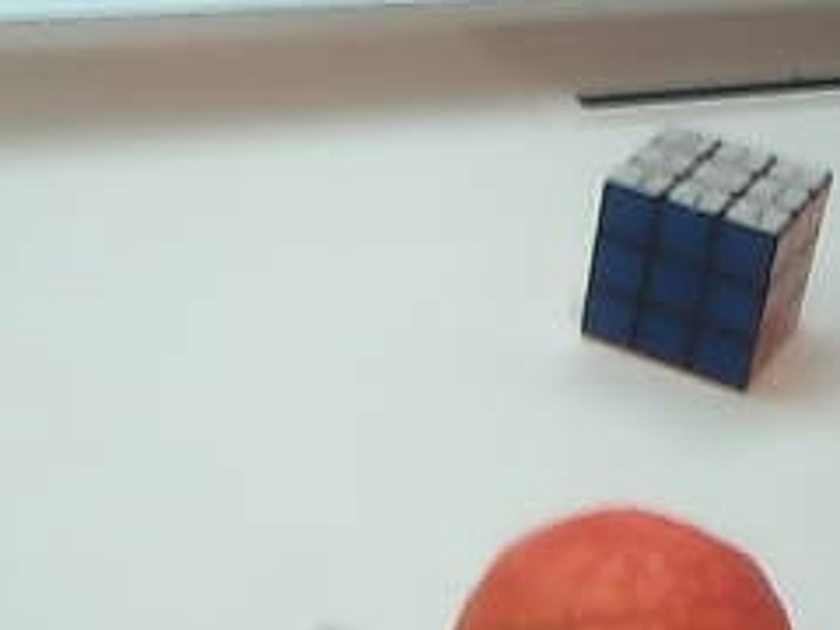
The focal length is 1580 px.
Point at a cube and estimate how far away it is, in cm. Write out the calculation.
Pixel: (708, 225)
Opposite edges: (672, 363), (729, 146)
Apparent size = sqrt((729 - 672)**2 + (363 - 146)**2) = 224 px
Actual size ~ 7.3 cm
Distance from the camera = focal length * actual size / apparent size = 1580 * 7.3 / 224 = 51.5 cm
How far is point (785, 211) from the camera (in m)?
0.483
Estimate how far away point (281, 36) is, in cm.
73.3
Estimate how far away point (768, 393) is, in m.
0.497
